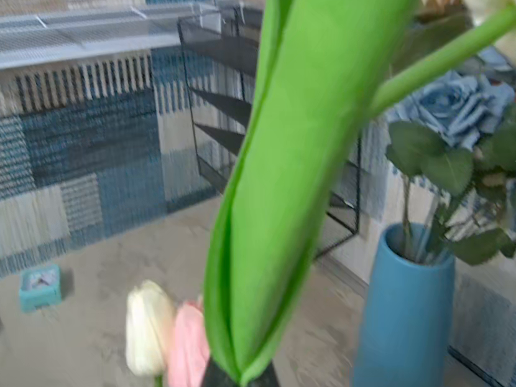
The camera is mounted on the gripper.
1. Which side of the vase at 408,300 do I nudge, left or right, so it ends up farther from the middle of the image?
left
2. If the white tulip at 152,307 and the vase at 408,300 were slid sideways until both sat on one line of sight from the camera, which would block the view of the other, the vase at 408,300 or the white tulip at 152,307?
the white tulip
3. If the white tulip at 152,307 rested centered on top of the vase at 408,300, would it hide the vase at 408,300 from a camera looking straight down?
no
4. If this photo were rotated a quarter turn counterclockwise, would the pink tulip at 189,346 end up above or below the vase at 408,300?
below
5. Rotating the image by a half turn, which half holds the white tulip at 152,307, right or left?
right
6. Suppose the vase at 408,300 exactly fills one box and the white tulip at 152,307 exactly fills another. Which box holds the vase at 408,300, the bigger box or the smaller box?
the bigger box
